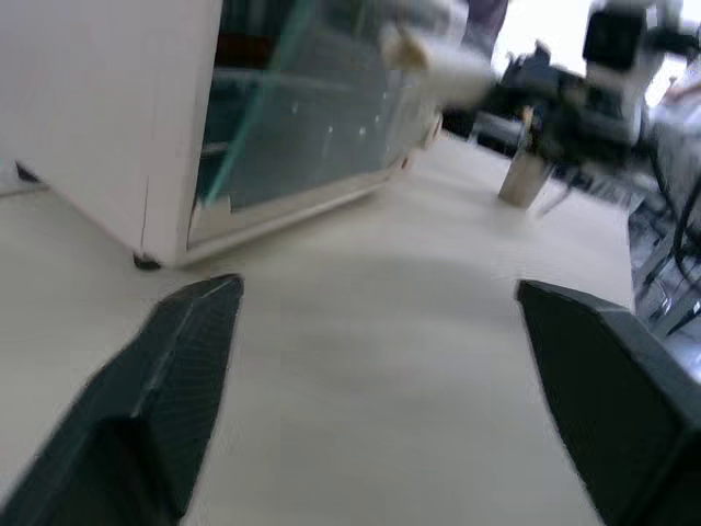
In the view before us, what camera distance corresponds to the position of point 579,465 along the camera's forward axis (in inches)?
2.89

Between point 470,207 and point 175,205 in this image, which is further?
point 470,207

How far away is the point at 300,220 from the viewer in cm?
34.2

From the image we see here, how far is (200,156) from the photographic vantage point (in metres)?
0.206

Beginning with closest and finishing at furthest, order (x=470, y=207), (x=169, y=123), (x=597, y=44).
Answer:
(x=169, y=123) < (x=597, y=44) < (x=470, y=207)

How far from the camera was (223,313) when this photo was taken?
89mm

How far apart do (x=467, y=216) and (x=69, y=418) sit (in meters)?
0.440

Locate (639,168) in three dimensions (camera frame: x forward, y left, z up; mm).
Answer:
(306, -207, 69)

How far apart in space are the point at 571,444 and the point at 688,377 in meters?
0.024

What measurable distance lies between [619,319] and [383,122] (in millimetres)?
307

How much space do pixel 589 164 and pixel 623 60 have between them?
0.070m

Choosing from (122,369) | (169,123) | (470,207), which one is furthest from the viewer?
(470,207)

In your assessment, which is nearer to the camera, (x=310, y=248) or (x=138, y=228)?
(x=138, y=228)

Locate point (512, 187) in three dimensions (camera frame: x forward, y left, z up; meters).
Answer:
(0.530, -0.198, 0.095)

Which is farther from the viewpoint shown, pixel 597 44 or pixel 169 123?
pixel 597 44

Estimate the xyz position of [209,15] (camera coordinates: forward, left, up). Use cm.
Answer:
(16.4, 5.4, 9.6)

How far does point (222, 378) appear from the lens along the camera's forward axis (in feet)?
0.281

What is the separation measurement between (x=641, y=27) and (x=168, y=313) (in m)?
0.311

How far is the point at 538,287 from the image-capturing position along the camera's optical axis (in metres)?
0.094

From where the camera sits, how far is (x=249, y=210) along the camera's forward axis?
10.47 inches

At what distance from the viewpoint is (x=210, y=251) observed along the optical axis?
250 millimetres

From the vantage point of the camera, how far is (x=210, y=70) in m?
0.178

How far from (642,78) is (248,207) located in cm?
26.6
